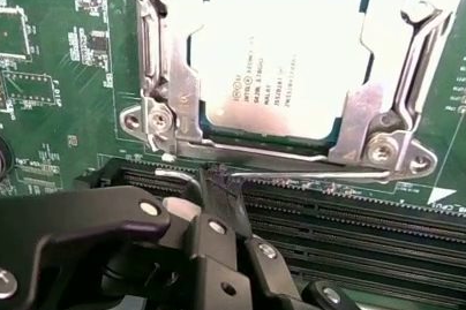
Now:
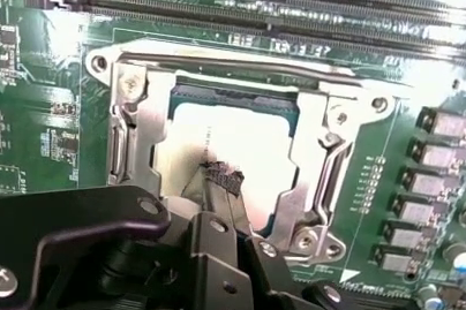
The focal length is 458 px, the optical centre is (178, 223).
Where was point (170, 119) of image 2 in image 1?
[206, 0]
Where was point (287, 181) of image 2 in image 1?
[358, 74]
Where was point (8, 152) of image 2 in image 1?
[38, 59]
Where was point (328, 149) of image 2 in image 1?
[415, 25]
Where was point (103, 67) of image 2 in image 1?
out of view
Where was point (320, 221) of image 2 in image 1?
[402, 125]
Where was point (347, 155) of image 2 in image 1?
[444, 31]
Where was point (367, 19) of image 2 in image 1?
out of view
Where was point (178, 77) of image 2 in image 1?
out of view
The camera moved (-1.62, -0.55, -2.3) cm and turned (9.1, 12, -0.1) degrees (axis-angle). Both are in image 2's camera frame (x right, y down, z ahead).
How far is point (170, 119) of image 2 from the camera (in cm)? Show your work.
Same point in image 1: (206, 0)
Lens distortion: small
Corrected for the turn = (206, 0) rotated by (-9.1, -12, 0.1) degrees = (111, 83)
Shift in x = 111 − 170 = -59 px
Pixels from centre = 111 − 178 = -67 px
Depth = (focal length × move right − pixels from centre × move ahead) ÷ shift = (458 × (-1.62) − (-67) × (-2.3)) ÷ (-59) = (-741.96 − 154.1) ÷ (-59) = -896.06 ÷ (-59) = 15.2 cm
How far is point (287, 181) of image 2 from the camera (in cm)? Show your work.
Same point in image 1: (358, 74)
Lens distortion: small
Corrected for the turn = (358, 74) rotated by (-9.1, -12, 0.1) degrees = (250, 157)
Shift in x = 250 − 287 = -37 px
Pixels from centre = 250 − 178 = 72 px
Depth = (focal length × move right − pixels from centre × move ahead) ÷ shift = (458 × (-1.62) − 72 × (-2.3)) ÷ (-37) = (-741.96 − (-165.6)) ÷ (-37) = -576.36 ÷ (-37) = 15.6 cm
